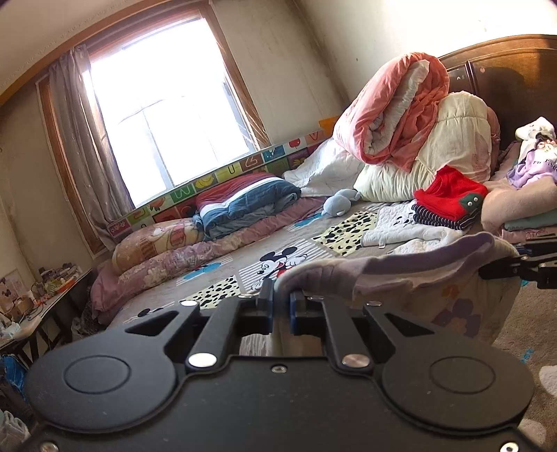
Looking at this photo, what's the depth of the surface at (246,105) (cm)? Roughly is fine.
Estimated at 173 cm.
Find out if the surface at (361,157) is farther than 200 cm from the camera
Nope
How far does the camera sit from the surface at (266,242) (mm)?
The surface at (266,242) sits about 1234 mm away.
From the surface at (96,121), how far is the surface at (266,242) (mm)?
Estimated: 1449 mm.
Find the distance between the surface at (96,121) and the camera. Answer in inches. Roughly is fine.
Roughly 53 in.
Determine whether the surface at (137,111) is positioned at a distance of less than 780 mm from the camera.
Nope
